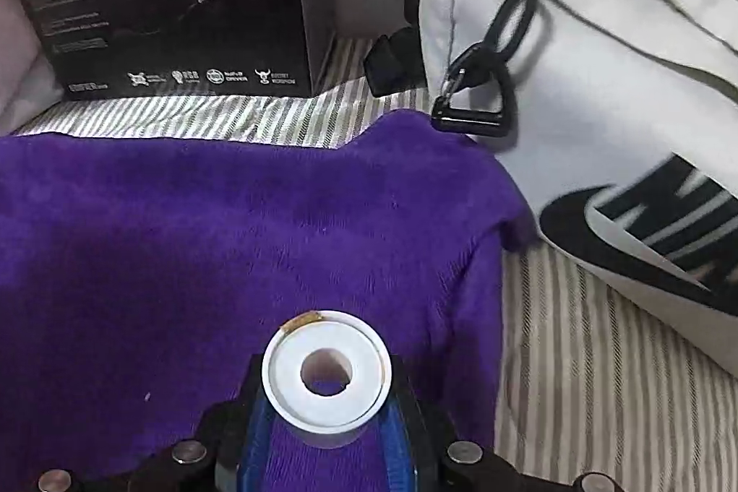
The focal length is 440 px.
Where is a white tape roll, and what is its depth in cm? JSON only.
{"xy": [323, 352], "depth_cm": 10.2}
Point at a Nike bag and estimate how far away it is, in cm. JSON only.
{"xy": [700, 136], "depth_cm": 10.6}
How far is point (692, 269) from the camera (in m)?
0.13
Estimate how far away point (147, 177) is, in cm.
21.9
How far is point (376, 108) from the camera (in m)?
0.27
